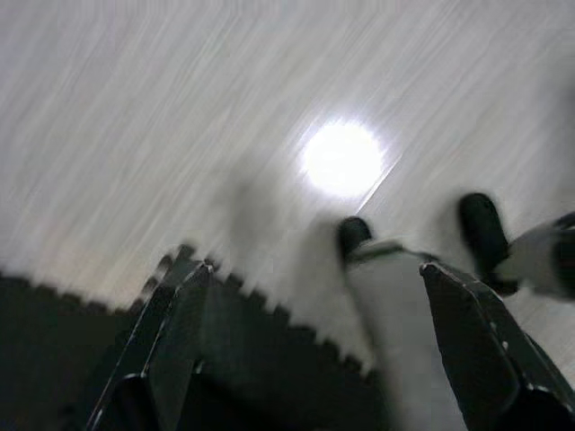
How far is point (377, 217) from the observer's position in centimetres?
67.6

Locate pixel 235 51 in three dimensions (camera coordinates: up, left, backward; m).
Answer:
(0.293, 0.100, -0.656)

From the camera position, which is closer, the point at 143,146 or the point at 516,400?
the point at 516,400

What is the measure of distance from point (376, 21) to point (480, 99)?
0.223 meters

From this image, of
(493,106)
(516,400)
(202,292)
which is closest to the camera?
(516,400)

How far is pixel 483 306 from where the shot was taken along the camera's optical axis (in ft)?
0.260

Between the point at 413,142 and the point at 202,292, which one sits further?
the point at 413,142

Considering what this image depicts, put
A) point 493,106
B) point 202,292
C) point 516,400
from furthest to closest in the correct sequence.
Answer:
point 493,106 > point 202,292 > point 516,400

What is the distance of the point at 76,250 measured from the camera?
72.4 centimetres

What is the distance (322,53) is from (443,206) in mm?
351

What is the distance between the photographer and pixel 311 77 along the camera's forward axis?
64.9cm

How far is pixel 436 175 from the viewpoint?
660 millimetres

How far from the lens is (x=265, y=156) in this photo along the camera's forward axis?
0.666 m

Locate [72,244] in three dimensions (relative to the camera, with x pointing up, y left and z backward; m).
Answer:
(-0.060, 0.435, -0.722)

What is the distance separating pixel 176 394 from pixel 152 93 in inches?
27.15

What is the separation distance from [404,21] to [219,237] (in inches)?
19.81

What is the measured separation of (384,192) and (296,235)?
180 mm

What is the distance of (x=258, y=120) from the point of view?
66.8cm

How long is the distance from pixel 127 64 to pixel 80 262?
0.396 meters

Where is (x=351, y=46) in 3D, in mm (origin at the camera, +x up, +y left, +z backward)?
(296, -106, -640)

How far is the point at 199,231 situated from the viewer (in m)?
0.698

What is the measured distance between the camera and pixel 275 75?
2.171 ft
